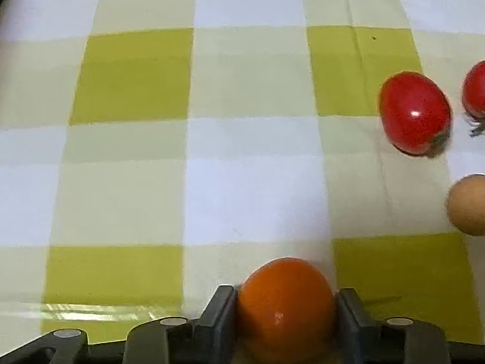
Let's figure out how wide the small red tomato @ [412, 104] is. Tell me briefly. I'd estimate 3 cm.
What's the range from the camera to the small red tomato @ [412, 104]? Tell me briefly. Somewhere near 19 cm.
